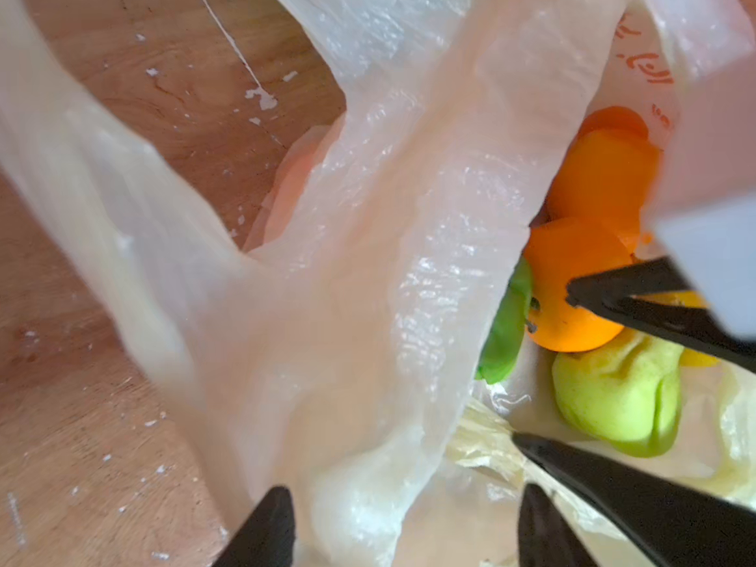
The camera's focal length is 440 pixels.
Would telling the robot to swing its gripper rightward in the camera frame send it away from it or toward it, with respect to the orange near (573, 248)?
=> toward it
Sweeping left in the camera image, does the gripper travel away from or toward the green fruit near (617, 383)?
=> away from
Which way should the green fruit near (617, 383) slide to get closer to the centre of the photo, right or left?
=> left
